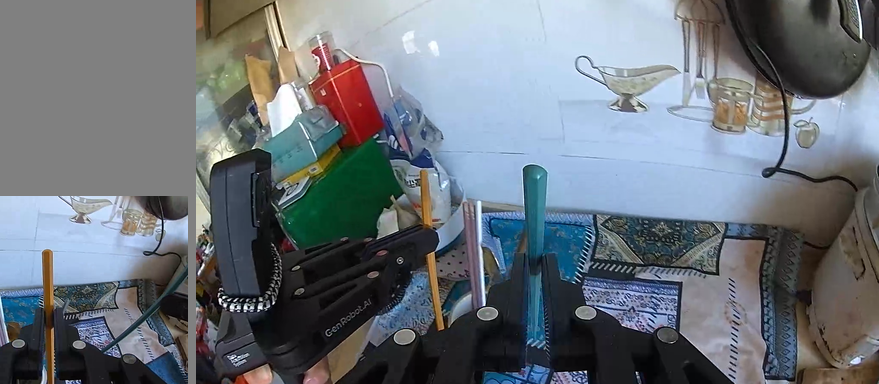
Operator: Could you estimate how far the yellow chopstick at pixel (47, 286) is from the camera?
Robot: 120 mm
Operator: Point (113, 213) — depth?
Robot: 364 mm
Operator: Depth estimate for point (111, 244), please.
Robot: 430 mm
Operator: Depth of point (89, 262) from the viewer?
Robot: 445 mm
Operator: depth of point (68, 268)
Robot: 430 mm
